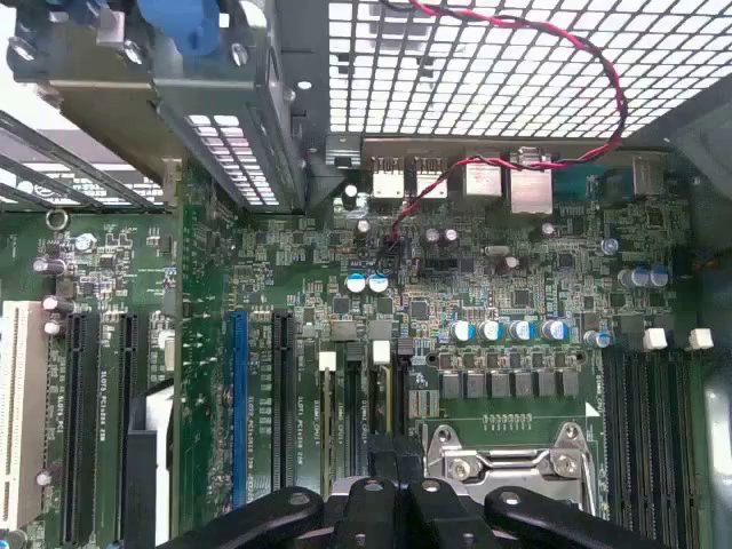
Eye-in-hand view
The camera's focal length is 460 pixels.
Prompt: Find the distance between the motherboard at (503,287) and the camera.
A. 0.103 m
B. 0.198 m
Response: B

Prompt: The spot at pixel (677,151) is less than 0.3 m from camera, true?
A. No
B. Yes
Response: B

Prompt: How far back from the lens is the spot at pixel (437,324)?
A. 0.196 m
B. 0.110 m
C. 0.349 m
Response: A

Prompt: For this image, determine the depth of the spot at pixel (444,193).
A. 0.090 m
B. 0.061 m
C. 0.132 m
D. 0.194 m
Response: D

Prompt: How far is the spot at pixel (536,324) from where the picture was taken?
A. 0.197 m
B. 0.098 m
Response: A

